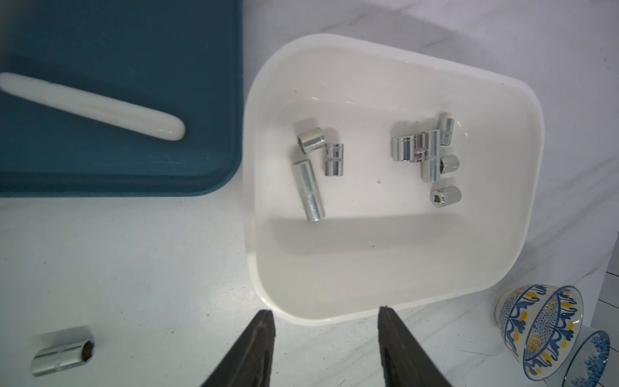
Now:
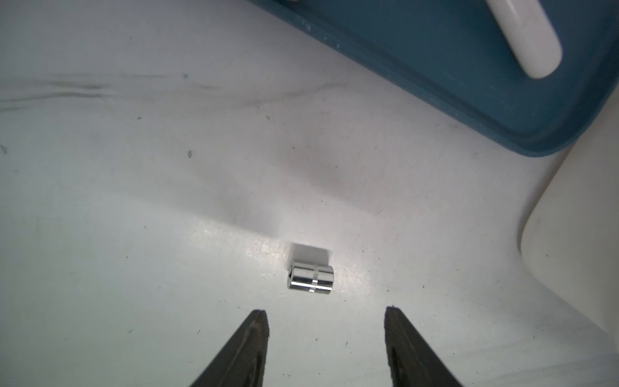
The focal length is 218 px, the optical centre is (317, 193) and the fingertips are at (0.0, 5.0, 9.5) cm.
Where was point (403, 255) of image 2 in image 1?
[165, 299]
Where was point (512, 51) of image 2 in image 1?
[138, 133]
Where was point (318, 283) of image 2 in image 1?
[63, 361]
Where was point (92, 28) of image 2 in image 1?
out of view
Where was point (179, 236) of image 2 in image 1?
out of view
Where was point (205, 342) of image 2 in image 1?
out of view
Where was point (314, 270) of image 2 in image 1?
[58, 352]
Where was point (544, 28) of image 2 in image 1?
[139, 115]
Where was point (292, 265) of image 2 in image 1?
[35, 356]
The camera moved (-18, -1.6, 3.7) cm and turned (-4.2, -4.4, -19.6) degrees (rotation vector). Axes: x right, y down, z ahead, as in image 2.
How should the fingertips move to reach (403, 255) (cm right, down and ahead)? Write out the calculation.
Match in image 1: (165, 299)
Lens distortion: small
Without the rotation = (165, 299) rotated by (4.2, 4.4, 19.6) degrees = (170, 226)
Disparity in x = 170 − 403 = -233 px
Pixels from centre = 170 − 317 = -147 px
Depth = (focal length × move right − pixels from centre × move ahead) ÷ disparity = (218 × (-18) − (-147) × 3.7) ÷ (-233) = (-3924 − (-543.9)) ÷ (-233) = -3380.1 ÷ (-233) = 14.5 cm
Right of the camera ≈ 5.7 cm
Down from the camera ≈ 3.9 cm
From the fingertips = (right, down, depth) − fingertips = (5.7, 3.9, 14.5) − (0.0, 5.0, 9.5) = (5.7, -1.1, 5.0) cm
Between the fingers? no
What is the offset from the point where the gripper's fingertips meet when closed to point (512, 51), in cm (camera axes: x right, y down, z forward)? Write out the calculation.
Match in image 1: (138, 133)
Lens distortion: small
Without the rotation = (138, 133) rotated by (4.2, 4.4, 19.6) degrees = (191, 66)
Disparity in x = 191 − 512 = -321 px
Pixels from centre = 191 − 317 = -126 px
Depth = (focal length × move right − pixels from centre × move ahead) ÷ disparity = (218 × (-18) − (-126) × 3.7) ÷ (-321) = (-3924 − (-466.2)) ÷ (-321) = -3457.8 ÷ (-321) = 10.8 cm
Right of the camera ≈ 9.7 cm
Down from the camera ≈ -6.6 cm
From the fingertips = (right, down, depth) − fingertips = (9.7, -6.6, 10.8) − (0.0, 5.0, 9.5) = (9.7, -11.6, 1.3) cm
Between the fingers? no
